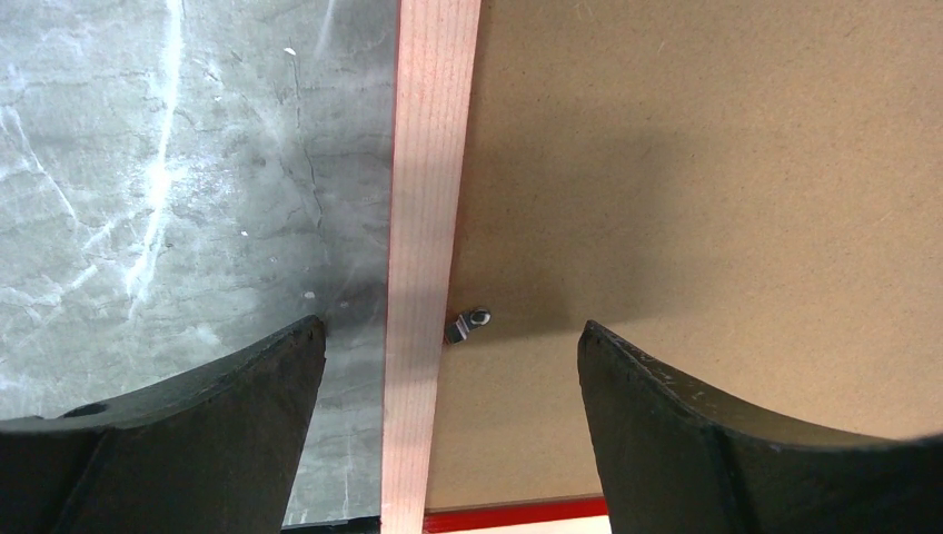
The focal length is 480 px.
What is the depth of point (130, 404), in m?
0.078
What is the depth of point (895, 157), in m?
0.154
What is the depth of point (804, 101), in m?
0.138
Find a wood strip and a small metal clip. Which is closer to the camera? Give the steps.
Wood strip: at (437, 21), depth ≈ 10.9 cm
Small metal clip: at (473, 319), depth ≈ 15.6 cm
Compare the depths: 10.9 < 15.6
Closer: wood strip
